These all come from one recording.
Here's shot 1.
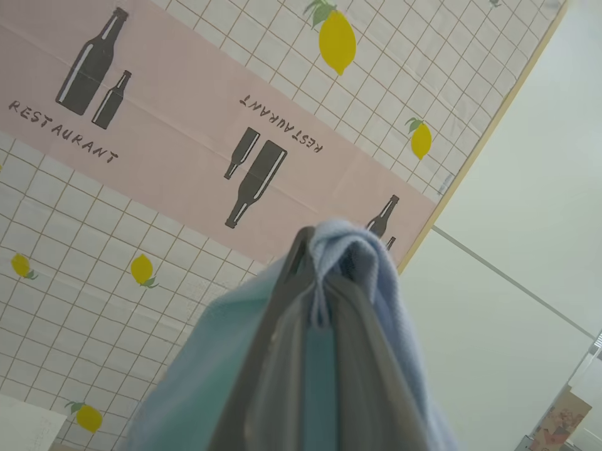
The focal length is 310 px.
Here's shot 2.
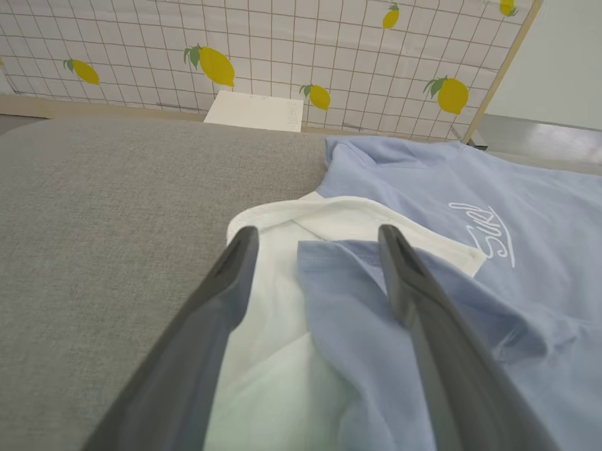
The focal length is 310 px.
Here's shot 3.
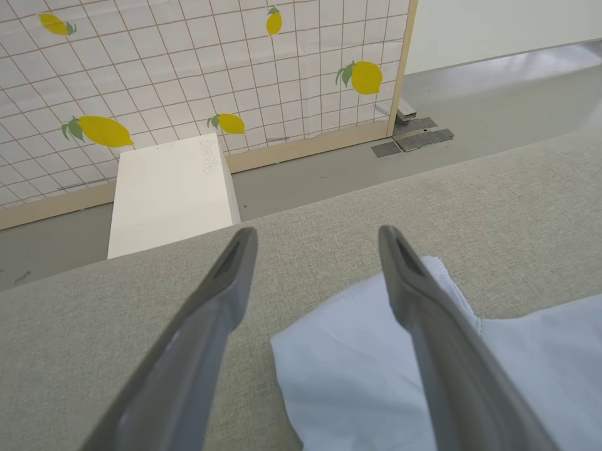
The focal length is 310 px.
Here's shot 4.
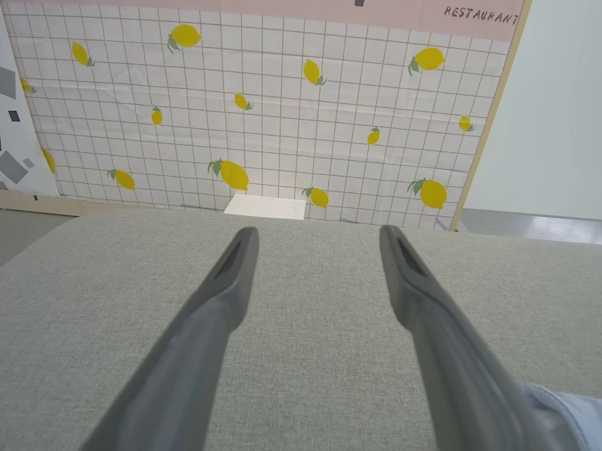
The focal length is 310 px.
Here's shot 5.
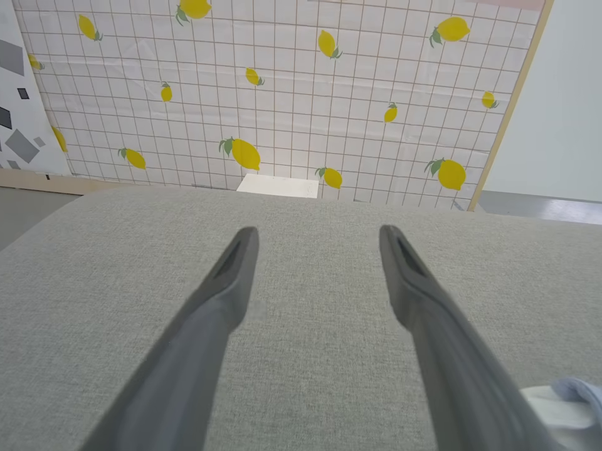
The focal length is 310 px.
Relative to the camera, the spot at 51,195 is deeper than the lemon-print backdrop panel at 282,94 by 281 mm.
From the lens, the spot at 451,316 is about 70 mm away.
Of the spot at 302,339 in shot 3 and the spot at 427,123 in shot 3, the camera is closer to the spot at 302,339 in shot 3.
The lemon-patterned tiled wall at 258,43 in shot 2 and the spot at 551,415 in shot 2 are 781 mm apart.
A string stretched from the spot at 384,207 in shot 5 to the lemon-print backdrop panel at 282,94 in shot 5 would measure 528 mm.
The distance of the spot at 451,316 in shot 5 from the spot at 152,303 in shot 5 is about 224 mm.
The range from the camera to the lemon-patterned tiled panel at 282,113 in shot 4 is 806 mm.
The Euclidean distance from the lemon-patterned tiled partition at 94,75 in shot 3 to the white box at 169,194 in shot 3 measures 255 mm.
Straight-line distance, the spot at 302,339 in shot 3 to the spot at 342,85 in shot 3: 666 mm.
